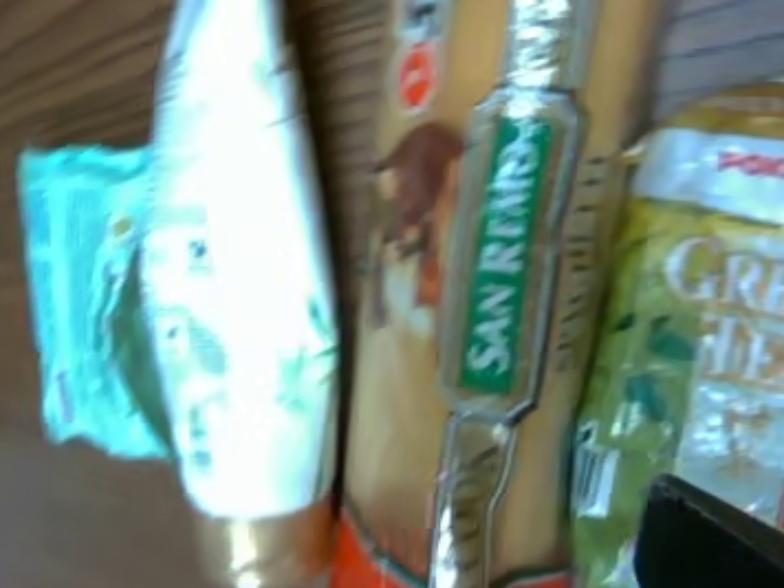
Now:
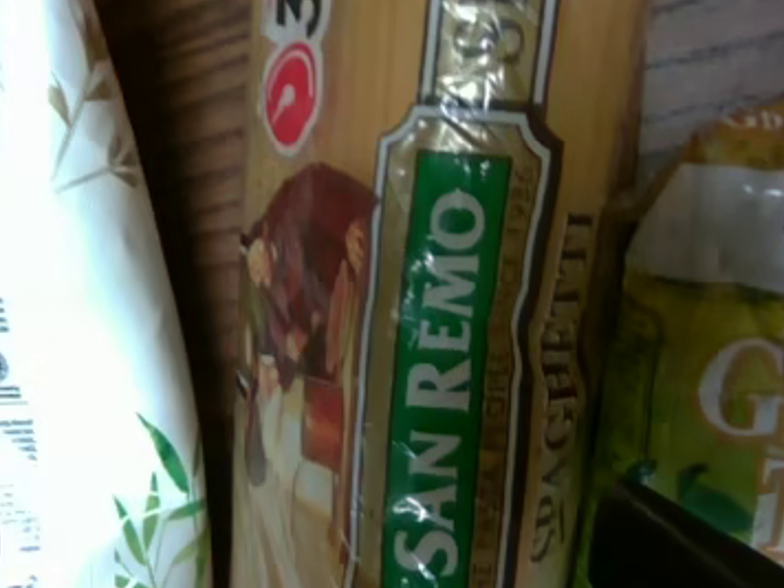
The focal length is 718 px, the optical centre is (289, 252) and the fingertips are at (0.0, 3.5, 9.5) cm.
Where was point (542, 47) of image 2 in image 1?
[580, 55]
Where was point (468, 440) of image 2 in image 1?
[519, 290]
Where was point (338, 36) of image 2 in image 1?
[449, 40]
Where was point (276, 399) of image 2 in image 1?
[396, 270]
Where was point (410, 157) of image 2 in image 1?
[490, 119]
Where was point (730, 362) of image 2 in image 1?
[685, 251]
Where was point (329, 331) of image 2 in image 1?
[433, 224]
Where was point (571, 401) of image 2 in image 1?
[586, 274]
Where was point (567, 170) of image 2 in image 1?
[592, 130]
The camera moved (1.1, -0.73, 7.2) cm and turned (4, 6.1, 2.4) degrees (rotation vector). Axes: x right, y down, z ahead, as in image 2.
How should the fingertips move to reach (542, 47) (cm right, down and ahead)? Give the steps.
Match in image 1: (580, 55)
Lens distortion: small
With the camera's turn undone = (580, 55) rotated by (-4, -6.1, -2.4) degrees = (483, 104)
Shift in x = 483 - 542 = -59 px
Pixels from centre = 483 - 289 = 194 px
Depth = (focal length · move right - pixels from centre · move ahead) / shift = (718 · 1.1 - 194 · 7.2) / (-59) = (789.8 - 1396.8) / (-59) = -607 / (-59) = 10.3 cm
Right of the camera = (x - centre x) · depth / focal length = (542 - 289) · 10.3 / 718 = 3.6 cm
Down from the camera = (y - centre y) · depth / focal length = (47 - 252) · 10.3 / 718 = -2.9 cm
From the fingertips = (right, down, depth) - fingertips = (3.6, -2.9, 10.3) - (0.0, 3.5, 9.5) = (3.6, -6.4, 0.8) cm
Between the fingers? no
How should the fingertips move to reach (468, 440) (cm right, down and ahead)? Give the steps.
Match in image 1: (519, 290)
Lens distortion: small
With the camera's turn undone = (519, 290) rotated by (-4, -6.1, -2.4) degrees = (441, 331)
Shift in y = 331 - 440 = -109 px
Pixels from centre = 331 - 252 = 79 px
Depth = (focal length · move down - pixels from centre · move ahead) / shift = (718 · (-0.73) - 79 · 7.2) / (-109) = (-524.14 - 568.8) / (-109) = -1092.94 / (-109) = 10.0 cm
Right of the camera = (x - centre x) · depth / focal length = (468 - 289) · 10.0 / 718 = 2.5 cm
Down from the camera = (y - centre y) · depth / focal length = (440 - 252) · 10.0 / 718 = 2.6 cm
From the fingertips = (right, down, depth) - fingertips = (2.5, 2.6, 10.0) - (0.0, 3.5, 9.5) = (2.5, -0.9, 0.5) cm
Between the fingers? maybe
